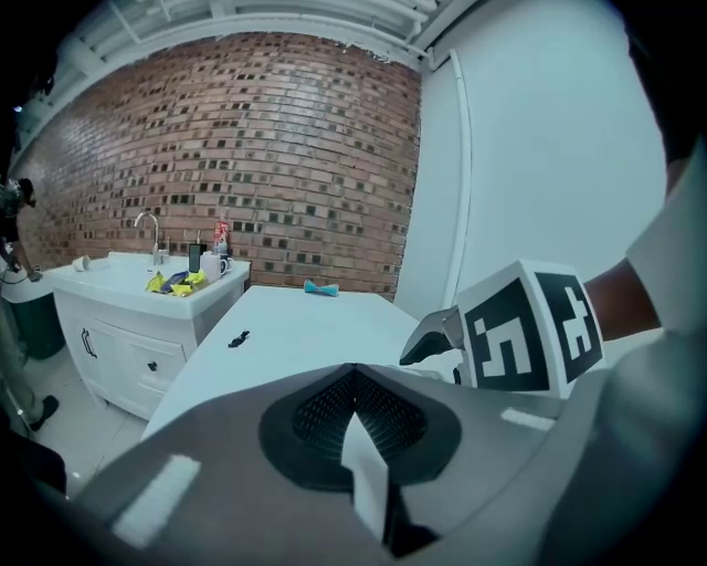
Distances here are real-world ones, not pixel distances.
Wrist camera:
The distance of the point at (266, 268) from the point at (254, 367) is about 0.639 m.
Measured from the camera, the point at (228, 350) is 0.249 m away.
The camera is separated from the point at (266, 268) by 0.772 m.
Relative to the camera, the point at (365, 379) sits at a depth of 0.094 m.
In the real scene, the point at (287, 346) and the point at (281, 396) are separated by 0.273 m, point to point.
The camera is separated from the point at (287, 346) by 0.309 m.
